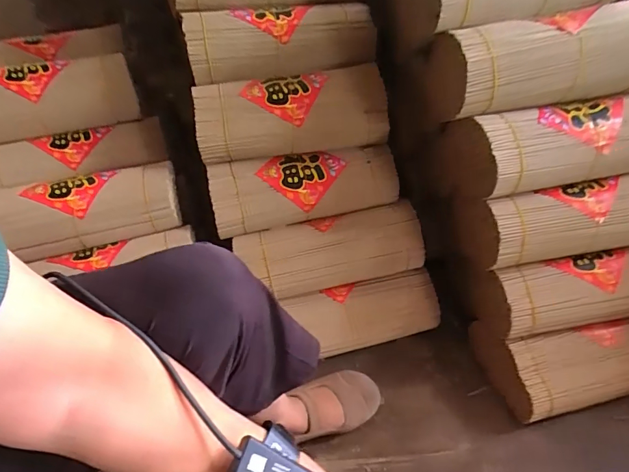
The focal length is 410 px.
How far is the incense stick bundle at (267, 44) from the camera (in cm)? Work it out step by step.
Edges: (187, 49), (376, 38)
Physical size: about 31.9 cm
Size in pixels = sqrt((376 - 187)^2 + (49 - 38)^2) = 189 px
Depth = focal length * physical size / size in pixels = 410 * 31.9 / 189 = 69.2 cm
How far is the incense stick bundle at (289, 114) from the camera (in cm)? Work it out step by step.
Edges: (196, 127), (387, 101)
Physical size: about 32.4 cm
Size in pixels = sqrt((387 - 196)^2 + (127 - 101)^2) = 193 px
Depth = focal length * physical size / size in pixels = 410 * 32.4 / 193 = 68.8 cm
